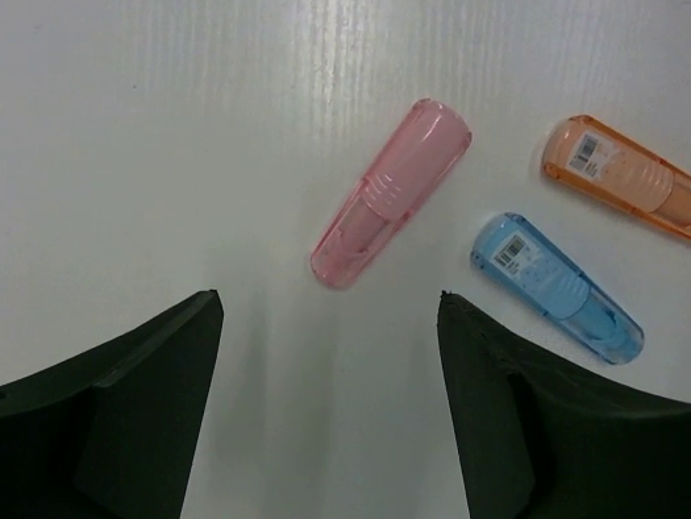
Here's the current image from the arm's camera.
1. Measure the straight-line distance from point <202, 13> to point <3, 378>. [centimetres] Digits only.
18.4
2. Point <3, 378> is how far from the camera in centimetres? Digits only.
23.5
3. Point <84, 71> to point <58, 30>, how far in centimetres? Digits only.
1.8
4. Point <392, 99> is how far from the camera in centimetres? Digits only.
20.6
